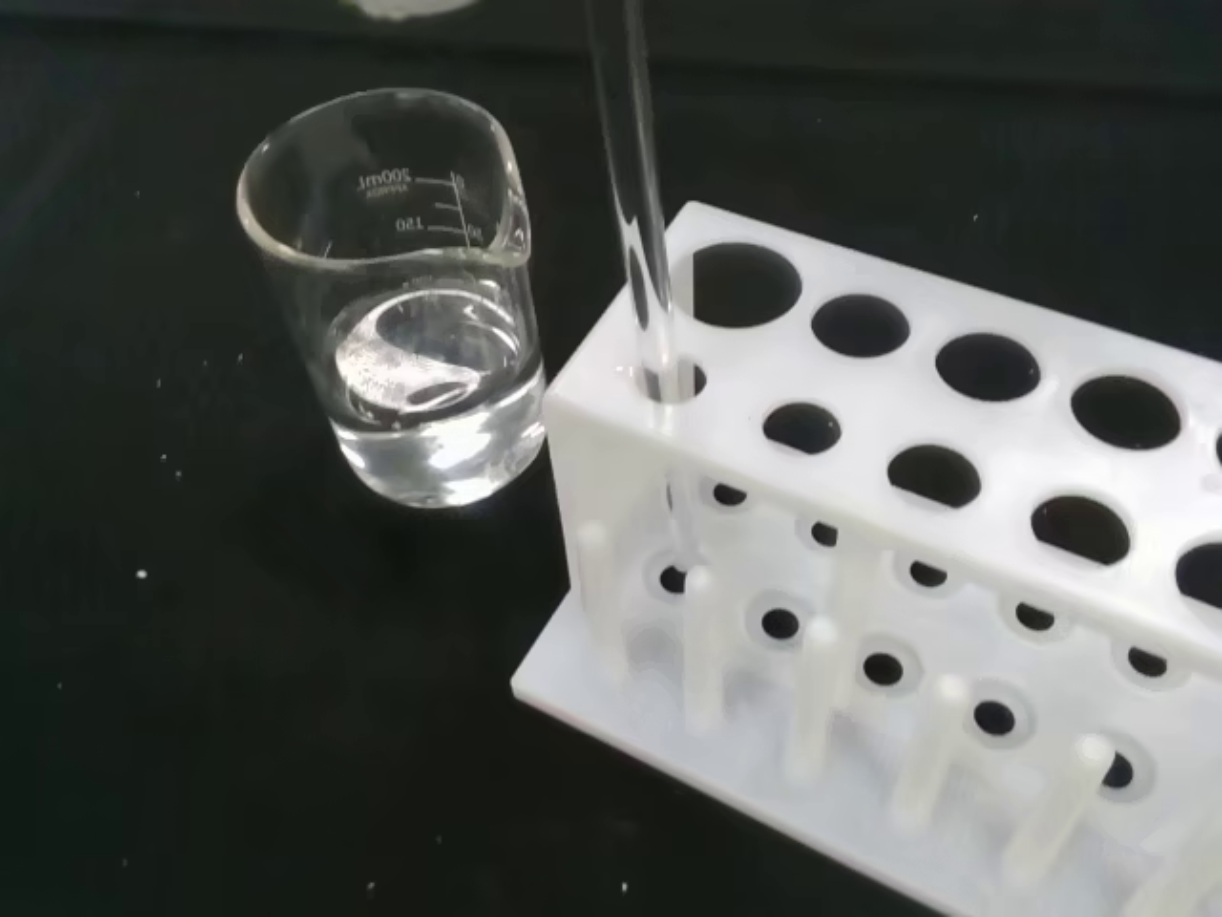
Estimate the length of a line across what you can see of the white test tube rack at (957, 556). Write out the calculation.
Actual span ~ 13.4 cm
Edges: (823, 853), (994, 294)
Span in the image = sqrt((994 - 823)**2 + (853 - 294)**2) = 585 px
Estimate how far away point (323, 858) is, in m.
0.283
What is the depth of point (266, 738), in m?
0.303
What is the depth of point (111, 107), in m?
0.472
